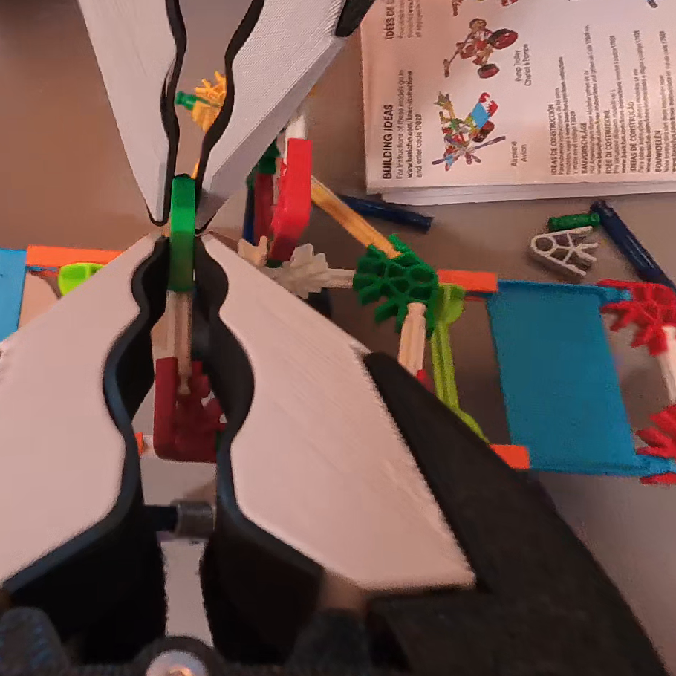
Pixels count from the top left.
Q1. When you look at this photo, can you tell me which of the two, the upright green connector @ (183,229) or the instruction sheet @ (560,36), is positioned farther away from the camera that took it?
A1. I think the instruction sheet.

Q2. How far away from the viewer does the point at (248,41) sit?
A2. 13.7cm.

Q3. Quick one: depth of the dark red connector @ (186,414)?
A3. The depth is 14.0cm.

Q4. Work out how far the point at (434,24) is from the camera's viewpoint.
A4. Around 29.9cm.

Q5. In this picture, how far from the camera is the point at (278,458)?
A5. 7.9cm.

